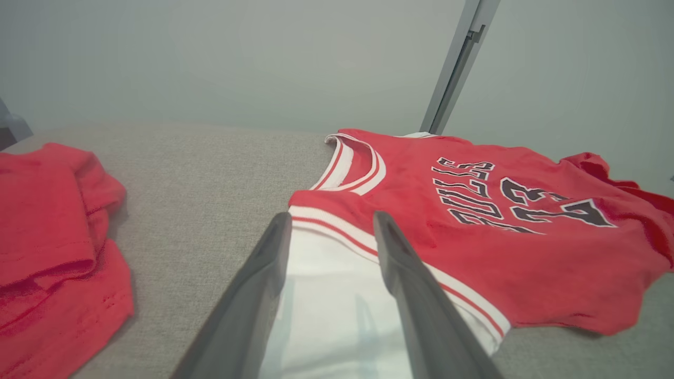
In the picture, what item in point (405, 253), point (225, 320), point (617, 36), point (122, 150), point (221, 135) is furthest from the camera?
point (617, 36)

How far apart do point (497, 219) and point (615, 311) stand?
9.6 centimetres

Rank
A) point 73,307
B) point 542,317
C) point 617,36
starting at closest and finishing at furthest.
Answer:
point 73,307 < point 542,317 < point 617,36

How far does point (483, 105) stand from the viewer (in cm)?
63.3

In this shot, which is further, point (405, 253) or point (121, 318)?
point (121, 318)

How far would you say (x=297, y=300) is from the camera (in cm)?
15.9

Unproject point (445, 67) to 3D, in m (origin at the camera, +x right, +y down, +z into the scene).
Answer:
(0.237, -0.297, 0.561)

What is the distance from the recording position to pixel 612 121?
672 millimetres

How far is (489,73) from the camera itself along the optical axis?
58.3 cm

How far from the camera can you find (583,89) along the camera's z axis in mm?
610

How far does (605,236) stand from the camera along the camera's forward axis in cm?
18.6

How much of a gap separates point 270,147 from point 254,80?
1.034 feet

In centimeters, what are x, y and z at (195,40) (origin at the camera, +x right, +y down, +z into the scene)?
(-26.6, -30.5, 47.5)

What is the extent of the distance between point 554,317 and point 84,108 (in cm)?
82.4

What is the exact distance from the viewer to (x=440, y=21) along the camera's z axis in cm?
49.7

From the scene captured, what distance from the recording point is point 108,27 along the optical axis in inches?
17.40

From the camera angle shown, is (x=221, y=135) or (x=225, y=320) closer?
(x=225, y=320)

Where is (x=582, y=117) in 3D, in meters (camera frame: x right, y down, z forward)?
(0.654, -0.227, 0.661)

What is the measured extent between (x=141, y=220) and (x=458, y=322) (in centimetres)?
21.8

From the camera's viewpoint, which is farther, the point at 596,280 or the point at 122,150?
the point at 122,150

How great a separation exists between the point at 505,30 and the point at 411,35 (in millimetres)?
205

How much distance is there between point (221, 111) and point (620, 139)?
43.06 inches

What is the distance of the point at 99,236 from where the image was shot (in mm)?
159
